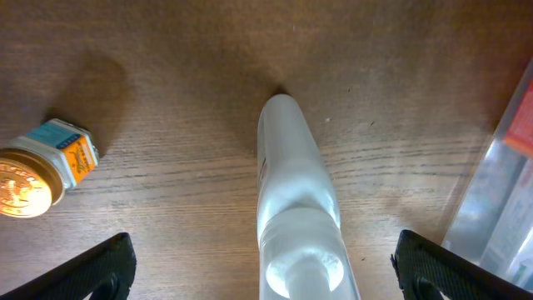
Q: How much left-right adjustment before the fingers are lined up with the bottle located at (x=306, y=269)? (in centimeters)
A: 1.2 cm right
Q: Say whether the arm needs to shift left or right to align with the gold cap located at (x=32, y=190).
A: left
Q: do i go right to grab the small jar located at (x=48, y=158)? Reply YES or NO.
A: NO
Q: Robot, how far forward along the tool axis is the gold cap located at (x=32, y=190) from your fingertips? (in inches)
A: about 1.9 in
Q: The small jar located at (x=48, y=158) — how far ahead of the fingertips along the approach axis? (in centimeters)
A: about 6.0 cm
